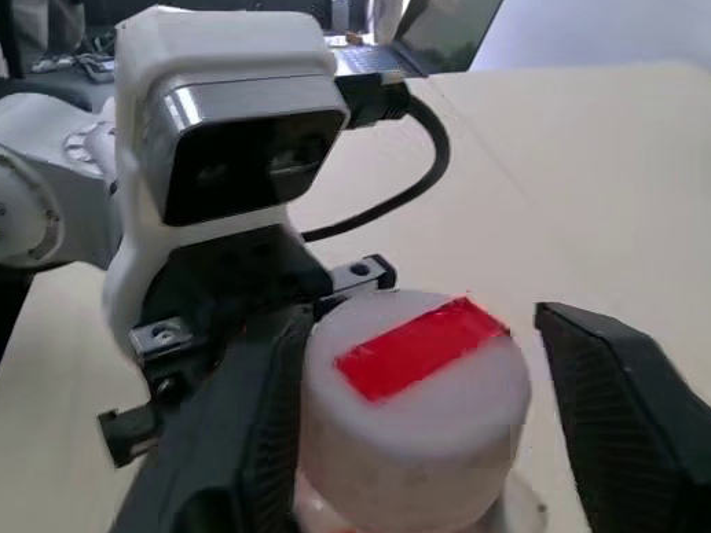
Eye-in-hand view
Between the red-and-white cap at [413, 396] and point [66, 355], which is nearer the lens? It looks like the red-and-white cap at [413, 396] is nearer.
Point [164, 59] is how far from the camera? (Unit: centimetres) The camera is 11.1 centimetres from point [164, 59].
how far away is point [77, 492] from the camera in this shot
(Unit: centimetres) Approximately 25.3 centimetres.
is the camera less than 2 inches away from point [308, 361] nope
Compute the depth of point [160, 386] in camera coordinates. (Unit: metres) 0.136 metres, roughly.
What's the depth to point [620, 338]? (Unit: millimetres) Maybe 78 millimetres.
